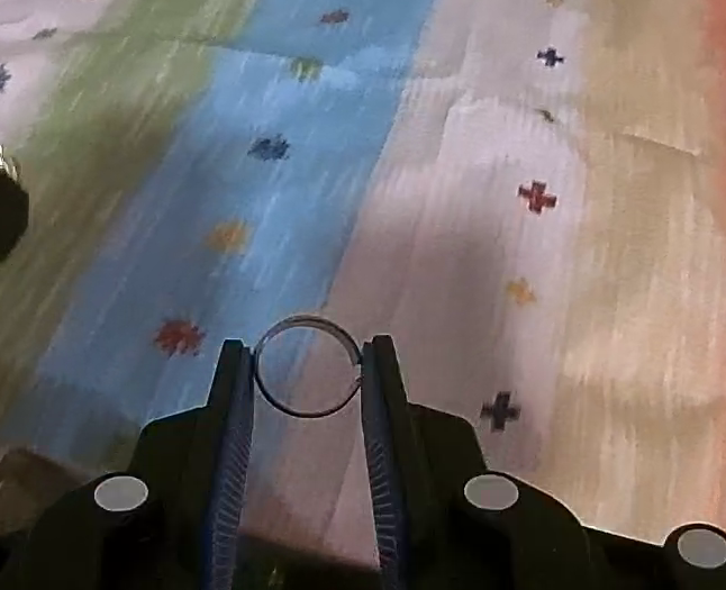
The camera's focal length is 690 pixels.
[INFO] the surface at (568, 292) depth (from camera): 30.6 centimetres
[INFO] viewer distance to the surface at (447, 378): 28.7 centimetres
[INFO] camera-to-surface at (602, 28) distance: 40.3 centimetres
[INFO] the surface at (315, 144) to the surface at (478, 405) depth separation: 7.3 centimetres
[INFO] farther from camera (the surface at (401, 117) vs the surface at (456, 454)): The surface at (401, 117)
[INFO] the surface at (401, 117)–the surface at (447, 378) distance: 15.0 centimetres
